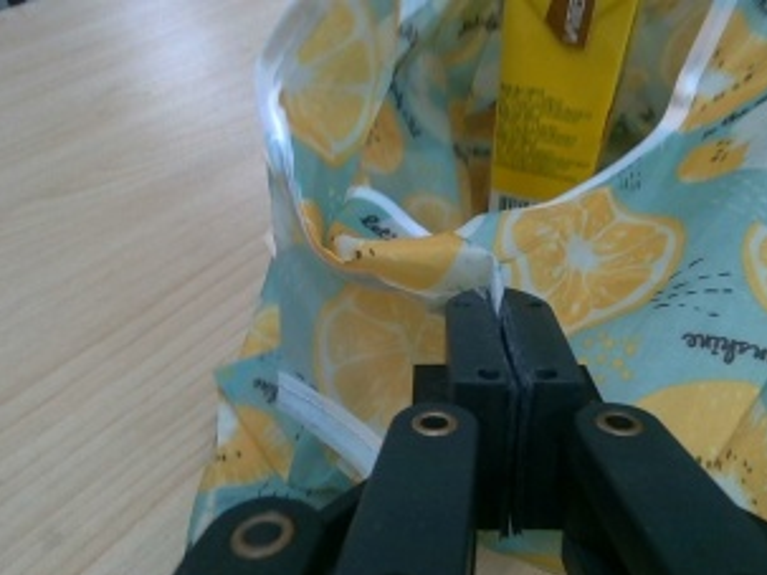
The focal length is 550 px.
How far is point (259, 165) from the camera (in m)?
0.280
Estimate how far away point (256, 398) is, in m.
0.183
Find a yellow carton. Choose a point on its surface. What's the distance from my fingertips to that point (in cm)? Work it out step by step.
Where the fingertips would meet: at (485, 335), depth ~ 11.2 cm
Yellow carton: at (563, 34), depth ~ 17.7 cm
Forward = object depth - fingertip depth = 17.7 - 11.2 = 6.5 cm
Right of the fingertips ~ 3.2 cm
Down from the fingertips ~ -9.4 cm
Total distance = sqrt(forward**2 + right**2 + down**2) = sqrt(6.5**2 + 3.2**2 + (-9.4)**2) = 11.9 cm
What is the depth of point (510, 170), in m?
0.221
